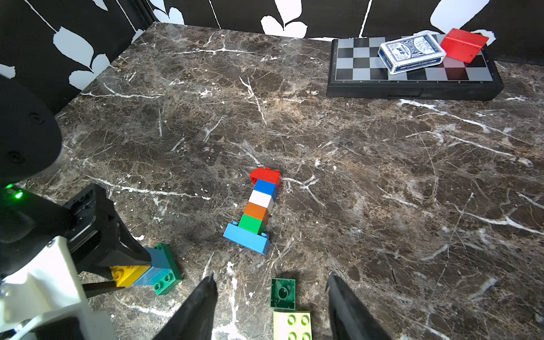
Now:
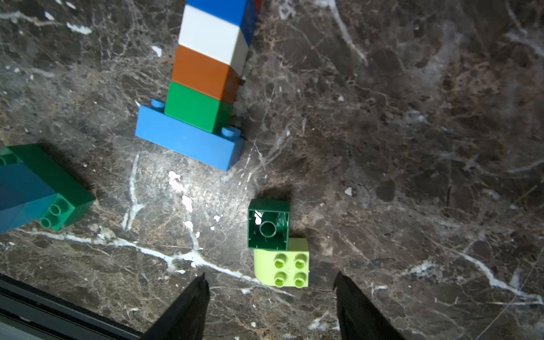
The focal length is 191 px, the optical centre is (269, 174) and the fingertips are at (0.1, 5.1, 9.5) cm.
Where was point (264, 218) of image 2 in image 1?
[281, 284]
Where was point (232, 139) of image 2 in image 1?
[266, 237]
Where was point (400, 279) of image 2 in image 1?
out of view
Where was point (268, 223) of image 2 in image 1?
[283, 289]
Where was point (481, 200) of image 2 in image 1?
[416, 279]
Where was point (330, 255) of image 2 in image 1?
[328, 327]
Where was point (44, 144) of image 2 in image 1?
[169, 246]
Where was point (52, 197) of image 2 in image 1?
[168, 270]
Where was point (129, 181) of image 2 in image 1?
[204, 268]
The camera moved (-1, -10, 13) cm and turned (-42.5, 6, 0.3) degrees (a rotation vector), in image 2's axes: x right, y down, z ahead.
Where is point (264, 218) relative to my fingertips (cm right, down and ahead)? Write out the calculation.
In image 1: (281, 284)
Lens distortion: small, but non-square pixels can throw off triangulation
Depth by eye ≈ 14.7 cm
Right of the camera ≈ -0.4 cm
Down from the camera ≈ 3.1 cm
From the fingertips = (right, down, depth) - fingertips = (-0.4, 3.1, 14.7) - (0.1, 5.1, 9.5) = (-0.5, -2.0, 5.2) cm
Would closing now pinch that exact spot? no
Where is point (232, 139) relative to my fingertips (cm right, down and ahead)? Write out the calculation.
In image 1: (266, 237)
Lens distortion: small, but non-square pixels can throw off triangulation
Depth by eye ≈ 12.5 cm
Right of the camera ≈ -2.4 cm
Down from the camera ≈ -2.1 cm
From the fingertips = (right, down, depth) - fingertips = (-2.4, -2.1, 12.5) - (0.1, 5.1, 9.5) = (-2.5, -7.2, 3.0) cm
Would closing now pinch that exact spot? no
